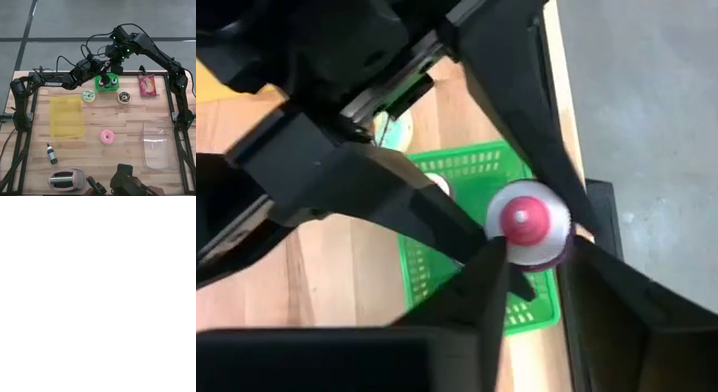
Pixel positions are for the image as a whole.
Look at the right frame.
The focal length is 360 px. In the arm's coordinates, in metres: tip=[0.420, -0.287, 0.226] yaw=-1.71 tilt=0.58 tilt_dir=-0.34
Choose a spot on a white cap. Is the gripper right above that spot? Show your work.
White cap: pixel (546, 251)
Going straight down, the gripper lands at: (546, 253)
Gap right in the image ~ -0.001 m
Gap up in the image ~ 0.001 m
Image right, in the arm's axes = (cos(yaw), sin(yaw)) = (cos(-1.71), sin(-1.71)) = (-0.139, -0.990)
Image up, in the arm's axes = (-sin(yaw), cos(yaw)) = (0.990, -0.139)
Move = gap right * image right + gap up * image up = -0.001 * (-0.139, -0.990) + 0.001 * (0.990, -0.139) = (0.001, 0.001) m
New position = tip + move = (0.420, -0.287) + (0.001, 0.001) = (0.421, -0.286) m
Length of the move = sqrt(0.001**2 + 0.001**2) = 0.001 m
Lined up (within 0.02 m)? 0.001 < 0.02, so yes
